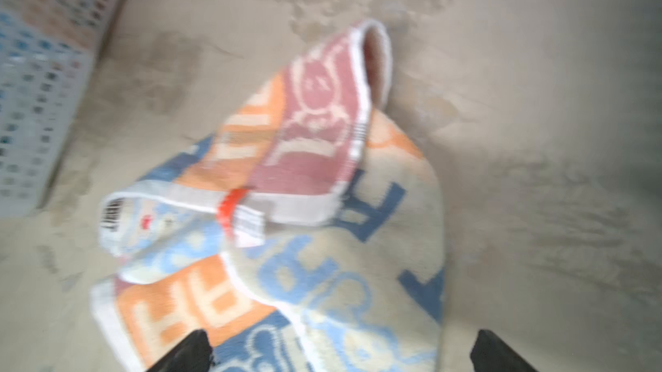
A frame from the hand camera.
On which side of the barcode tag near [247, 218], right or left as the camera sees it, should a brace go so it doesn't tip when the gripper pulls it sideways?
Right
If a spotlight crossed the photo starting at the left edge, would it light the white basket near [37, 5] after or before lighting the centre?
Before
